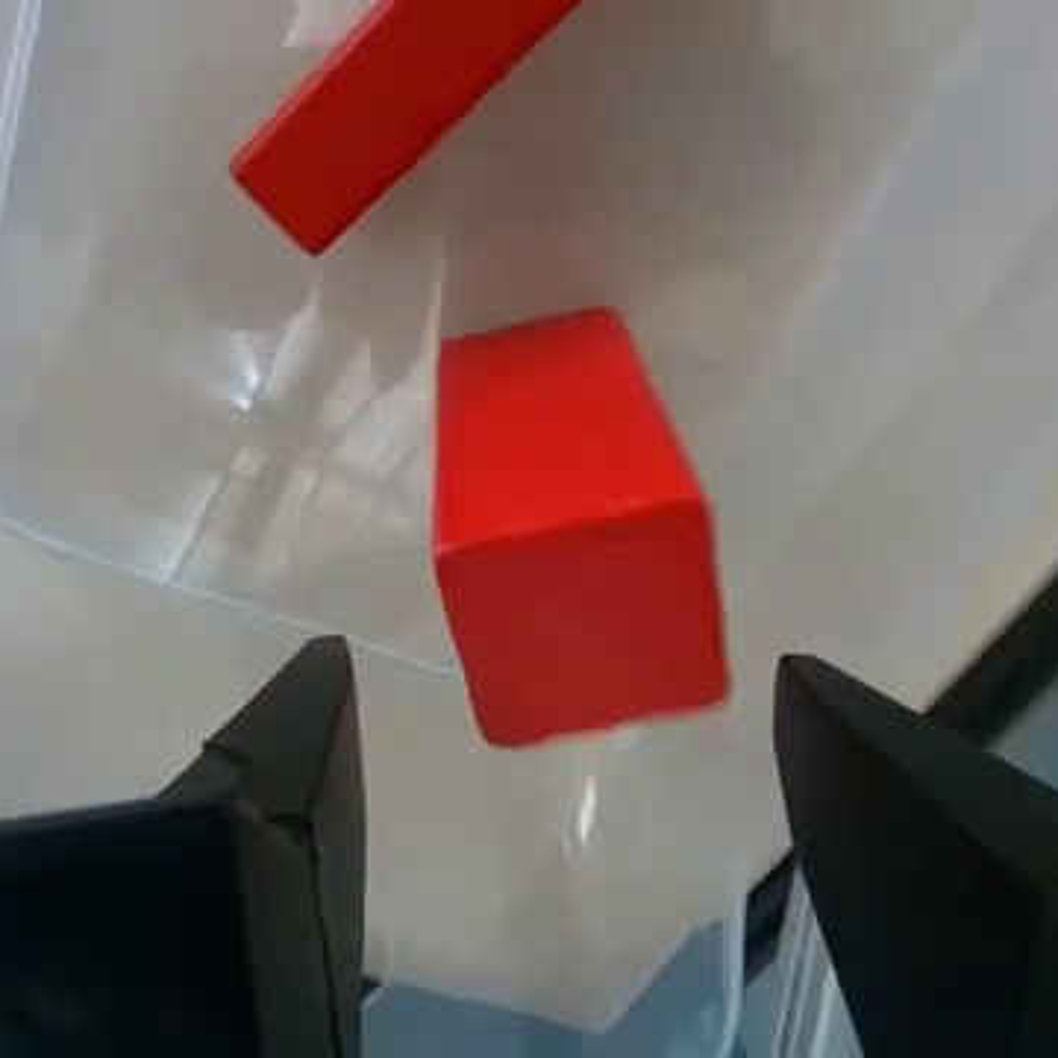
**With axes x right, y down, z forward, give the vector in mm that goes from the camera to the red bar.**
(-21, -49, 112)

